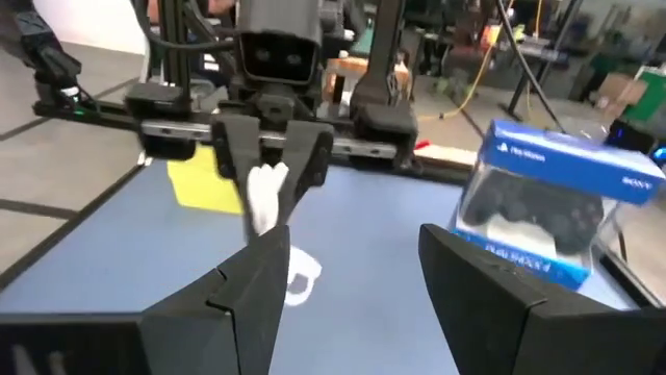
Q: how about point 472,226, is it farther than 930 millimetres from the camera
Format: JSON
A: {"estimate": false}
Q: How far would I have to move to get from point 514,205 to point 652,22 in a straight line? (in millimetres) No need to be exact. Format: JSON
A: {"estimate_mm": 5254}
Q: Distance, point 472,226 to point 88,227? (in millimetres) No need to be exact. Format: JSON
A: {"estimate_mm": 490}
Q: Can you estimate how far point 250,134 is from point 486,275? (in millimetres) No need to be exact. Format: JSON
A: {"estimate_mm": 157}
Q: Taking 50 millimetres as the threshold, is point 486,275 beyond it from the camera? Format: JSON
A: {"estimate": true}
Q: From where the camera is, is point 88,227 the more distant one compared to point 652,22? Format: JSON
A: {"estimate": false}
